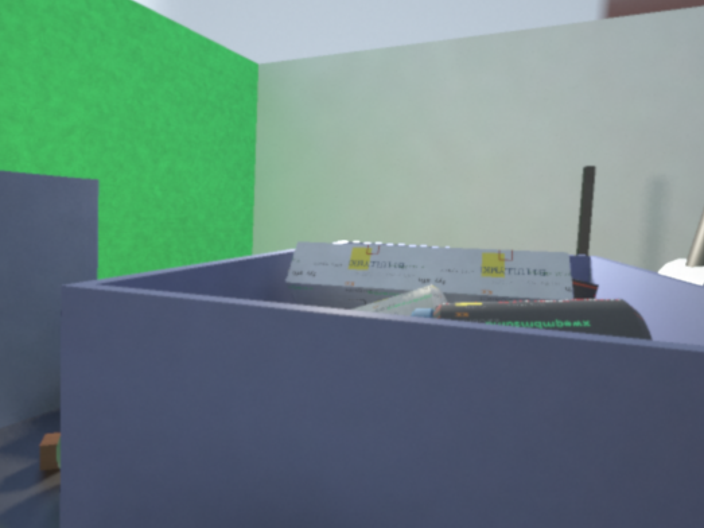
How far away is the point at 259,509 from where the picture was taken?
23.2cm

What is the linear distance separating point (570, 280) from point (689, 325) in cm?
9.4

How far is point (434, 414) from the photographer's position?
0.208 metres

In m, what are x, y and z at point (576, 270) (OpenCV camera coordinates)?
(0.341, 0.009, 0.736)

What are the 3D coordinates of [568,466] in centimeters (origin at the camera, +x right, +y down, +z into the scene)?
(8.7, 8.1, 19.7)

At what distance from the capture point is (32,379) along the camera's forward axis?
0.462 metres

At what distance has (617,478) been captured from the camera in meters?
0.193

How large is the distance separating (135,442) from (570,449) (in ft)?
0.681

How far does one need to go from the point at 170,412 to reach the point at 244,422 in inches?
1.63

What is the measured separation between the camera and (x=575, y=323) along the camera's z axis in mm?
284

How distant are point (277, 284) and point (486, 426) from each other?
13.73 inches

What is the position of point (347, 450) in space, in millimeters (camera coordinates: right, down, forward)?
(-2, 85, 218)

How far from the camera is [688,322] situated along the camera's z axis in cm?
40.6

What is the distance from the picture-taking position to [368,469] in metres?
0.217

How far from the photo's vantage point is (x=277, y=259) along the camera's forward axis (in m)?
0.515

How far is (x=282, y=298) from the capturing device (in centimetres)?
53.5
